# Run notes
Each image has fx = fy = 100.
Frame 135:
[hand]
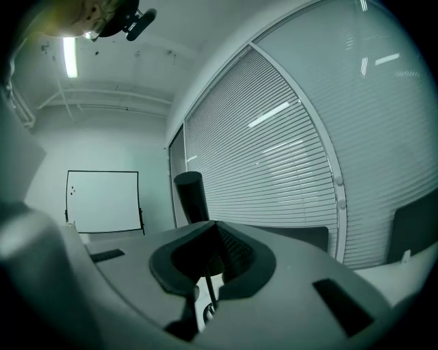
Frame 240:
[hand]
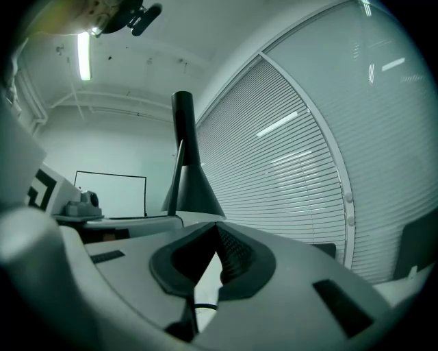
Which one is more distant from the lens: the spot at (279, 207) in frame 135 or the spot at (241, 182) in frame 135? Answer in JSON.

{"answer": "spot at (241, 182) in frame 135"}

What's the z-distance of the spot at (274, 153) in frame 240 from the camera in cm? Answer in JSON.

{"answer_cm": 52.6}

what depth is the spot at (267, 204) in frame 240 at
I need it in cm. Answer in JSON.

{"answer_cm": 53.6}

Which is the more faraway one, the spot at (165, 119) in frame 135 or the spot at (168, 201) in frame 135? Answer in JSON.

{"answer": "spot at (165, 119) in frame 135"}

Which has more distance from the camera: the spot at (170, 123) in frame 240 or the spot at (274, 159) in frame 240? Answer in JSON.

{"answer": "spot at (170, 123) in frame 240"}

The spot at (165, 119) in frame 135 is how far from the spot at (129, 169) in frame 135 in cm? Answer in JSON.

{"answer_cm": 142.6}

